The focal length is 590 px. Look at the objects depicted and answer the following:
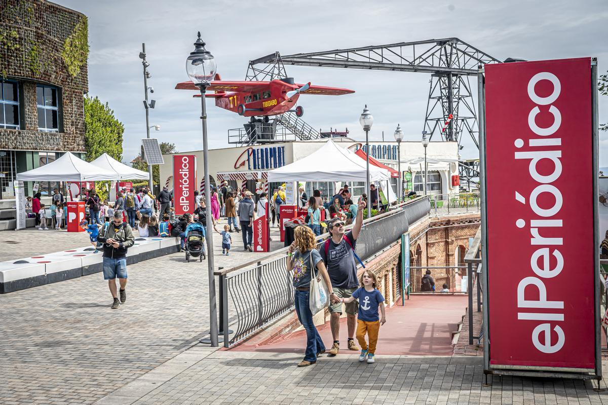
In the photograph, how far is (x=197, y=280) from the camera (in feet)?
44.0

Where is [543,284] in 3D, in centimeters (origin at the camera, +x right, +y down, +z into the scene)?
(236, 81, 586)

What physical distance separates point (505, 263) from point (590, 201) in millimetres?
990

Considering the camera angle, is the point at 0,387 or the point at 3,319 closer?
the point at 0,387

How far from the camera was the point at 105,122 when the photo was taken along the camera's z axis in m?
62.2

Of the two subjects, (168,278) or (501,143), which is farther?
(168,278)

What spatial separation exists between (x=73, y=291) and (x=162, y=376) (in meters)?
6.32

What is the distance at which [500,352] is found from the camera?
6.02 m

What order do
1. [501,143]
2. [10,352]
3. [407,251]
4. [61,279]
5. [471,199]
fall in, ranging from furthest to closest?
[471,199] > [407,251] > [61,279] > [10,352] > [501,143]

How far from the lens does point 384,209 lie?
22844 millimetres

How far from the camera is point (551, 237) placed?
19.0ft

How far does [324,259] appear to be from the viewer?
789 centimetres

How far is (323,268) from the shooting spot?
23.5ft

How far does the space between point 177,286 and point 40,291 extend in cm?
280

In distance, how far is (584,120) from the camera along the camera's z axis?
5.69 meters

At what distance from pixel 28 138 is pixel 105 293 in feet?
68.7

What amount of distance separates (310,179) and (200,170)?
28114 mm

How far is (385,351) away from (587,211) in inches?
150

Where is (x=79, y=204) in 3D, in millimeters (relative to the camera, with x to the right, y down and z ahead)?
(-9002, 81, 23891)

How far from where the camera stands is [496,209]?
596 cm

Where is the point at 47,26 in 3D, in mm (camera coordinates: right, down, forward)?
(-12859, -8809, 29812)

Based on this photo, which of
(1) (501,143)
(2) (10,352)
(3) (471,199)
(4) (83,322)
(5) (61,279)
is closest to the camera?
(1) (501,143)

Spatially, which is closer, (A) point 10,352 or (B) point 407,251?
(A) point 10,352
